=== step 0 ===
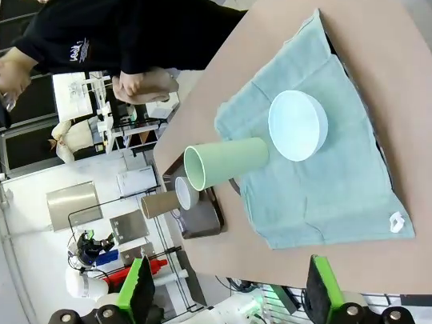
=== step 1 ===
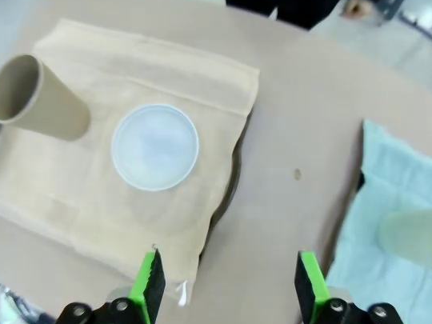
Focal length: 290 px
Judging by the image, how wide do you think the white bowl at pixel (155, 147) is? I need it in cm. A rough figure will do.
12 cm
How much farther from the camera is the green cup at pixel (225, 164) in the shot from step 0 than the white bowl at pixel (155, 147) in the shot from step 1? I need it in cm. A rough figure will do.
14 cm
